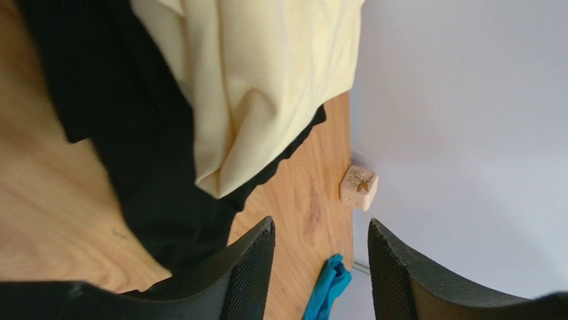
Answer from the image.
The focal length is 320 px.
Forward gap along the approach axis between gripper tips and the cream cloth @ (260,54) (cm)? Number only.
4.5

